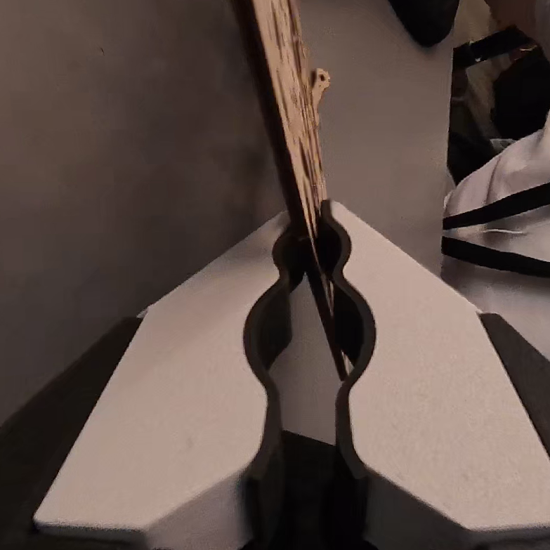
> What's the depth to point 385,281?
0.103 m, roughly.
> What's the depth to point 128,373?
0.087 m, roughly.
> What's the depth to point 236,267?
0.109 m, roughly.
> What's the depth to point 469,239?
0.355 m, roughly.
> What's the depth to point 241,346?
0.090 m, roughly.
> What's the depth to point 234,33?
0.232 m, roughly.
